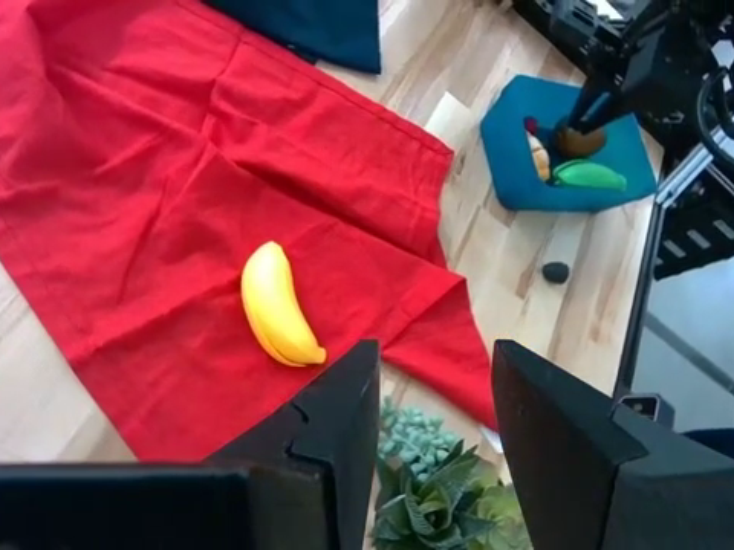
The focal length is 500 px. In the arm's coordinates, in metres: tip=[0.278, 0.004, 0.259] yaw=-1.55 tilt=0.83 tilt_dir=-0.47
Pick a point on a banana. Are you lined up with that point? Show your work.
Banana: pixel (276, 318)
Where the gripper would land if lowered straight down: (232, 434)
Offset right in the image ≈ 0.017 m
Offset up in the image ≈ 0.077 m
Image right, in the arm's axes = (cos(yaw), sin(yaw)) = (cos(-1.55), sin(-1.55)) = (0.021, -1.000)
Image up, in the arm's axes = (-sin(yaw), cos(yaw)) = (1.000, 0.021)
Move = offset right × image right + offset up × image up = 0.017 × (0.021, -1.000) + 0.077 × (1.000, 0.021) = (0.077, -0.015) m
Goal = tip + move = (0.278, 0.004) + (0.077, -0.015) = (0.355, -0.011) m
Distance to move = √(0.077² + (-0.015)²) = 0.078 m
Lined up (within 0.02 m)? 0.078 ≥ 0.02, so no
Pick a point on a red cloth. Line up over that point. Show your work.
Red cloth: pixel (167, 147)
Where the gripper would land if lowered straight down: (232, 434)
Offset right in the image ≈ -0.072 m
Offset up in the image ≈ 0.202 m
Image right, in the arm's axes = (cos(yaw), sin(yaw)) = (cos(-1.55), sin(-1.55)) = (0.021, -1.000)
Image up, in the arm's axes = (-sin(yaw), cos(yaw)) = (1.000, 0.021)
Move = offset right × image right + offset up × image up = -0.072 × (0.021, -1.000) + 0.202 × (1.000, 0.021) = (0.200, 0.076) m
Goal = tip + move = (0.278, 0.004) + (0.200, 0.076) = (0.478, 0.080) m
Distance to move = √(0.200² + 0.076²) = 0.214 m
Lined up before moving (within 0.02 m)? 0.214 ≥ 0.02, so no
